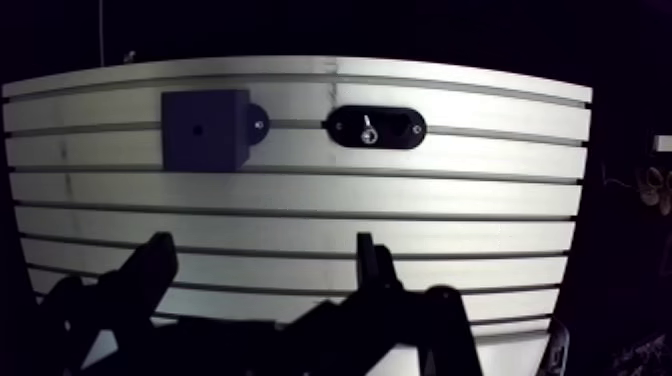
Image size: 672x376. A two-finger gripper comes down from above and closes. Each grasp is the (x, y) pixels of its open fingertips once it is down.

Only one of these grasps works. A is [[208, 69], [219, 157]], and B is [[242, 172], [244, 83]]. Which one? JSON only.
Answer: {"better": "B", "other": "finger_hits_object"}

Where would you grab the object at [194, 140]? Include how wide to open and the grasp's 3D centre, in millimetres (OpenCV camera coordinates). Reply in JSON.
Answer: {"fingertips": [[237, 82], [241, 172]], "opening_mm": 89, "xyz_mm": [-91, -69, 364]}

